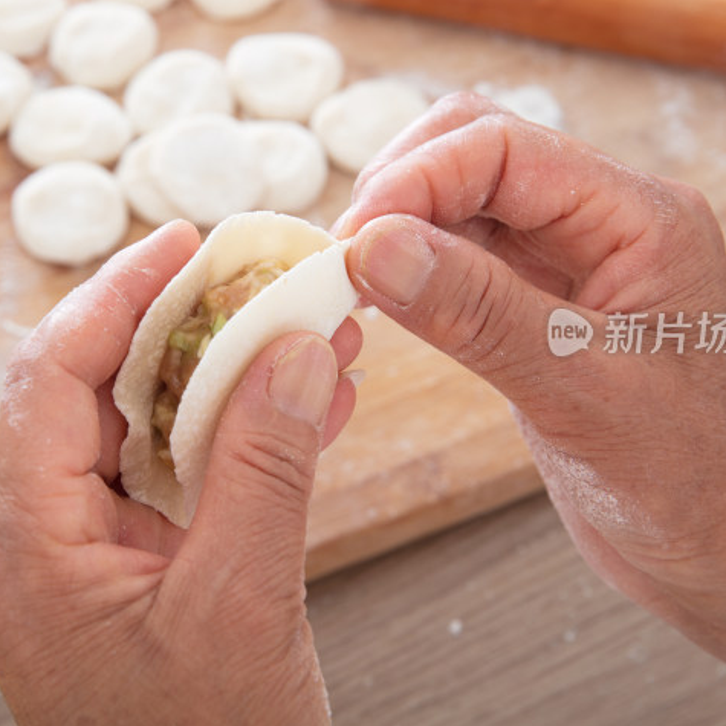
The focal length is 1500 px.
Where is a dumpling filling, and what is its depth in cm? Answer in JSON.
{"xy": [199, 341], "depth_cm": 32.8}
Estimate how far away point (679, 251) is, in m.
0.33
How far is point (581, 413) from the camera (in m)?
0.32
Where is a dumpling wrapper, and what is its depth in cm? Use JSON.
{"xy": [226, 349], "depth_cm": 30.5}
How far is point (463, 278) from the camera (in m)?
0.31
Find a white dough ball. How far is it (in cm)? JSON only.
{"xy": [69, 127], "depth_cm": 47.6}
